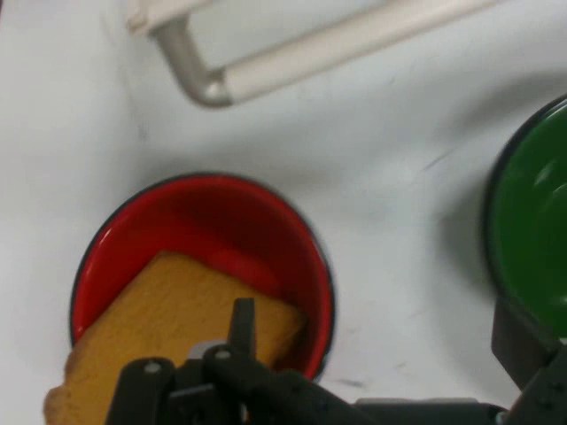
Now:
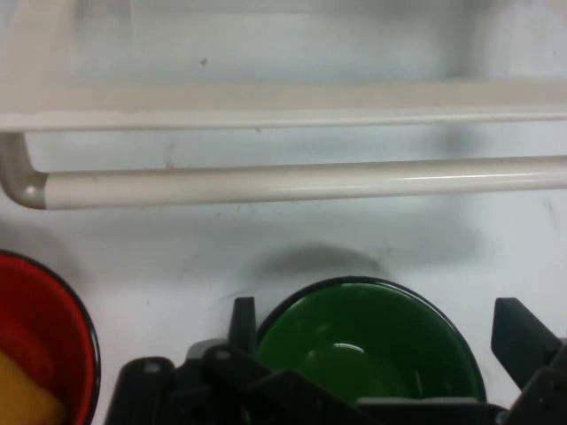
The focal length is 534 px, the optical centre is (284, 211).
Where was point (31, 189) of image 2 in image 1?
[213, 88]
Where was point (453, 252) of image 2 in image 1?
out of view
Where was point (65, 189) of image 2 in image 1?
[243, 78]
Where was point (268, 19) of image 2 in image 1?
out of view
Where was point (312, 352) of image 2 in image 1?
[545, 205]
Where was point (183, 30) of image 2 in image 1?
out of view
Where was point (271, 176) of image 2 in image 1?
out of view
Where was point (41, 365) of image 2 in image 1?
[260, 282]
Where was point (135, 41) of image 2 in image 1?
out of view
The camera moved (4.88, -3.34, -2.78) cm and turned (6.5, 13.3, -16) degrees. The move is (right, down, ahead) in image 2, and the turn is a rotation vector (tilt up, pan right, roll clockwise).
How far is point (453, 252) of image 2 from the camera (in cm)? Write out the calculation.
Same point in image 1: out of view, so can't triangulate
Depth by eye ≈ 42.9 cm
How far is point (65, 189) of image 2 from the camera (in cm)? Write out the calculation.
Same point in image 1: (243, 78)
Lens distortion: small
With the camera's turn undone = (243, 78) rotated by (-6.5, -13.3, 16) degrees = (149, 113)
Shift in x = 149 - 65 = 84 px
Pixels from centre = 149 - 284 = -135 px
Depth = (focal length × move right - pixels from centre × move ahead) / shift = (534 × 4.88 - (-135) × (-2.78)) / 84 = (2605.92 - 375.3) / 84 = 2230.62 / 84 = 26.6 cm
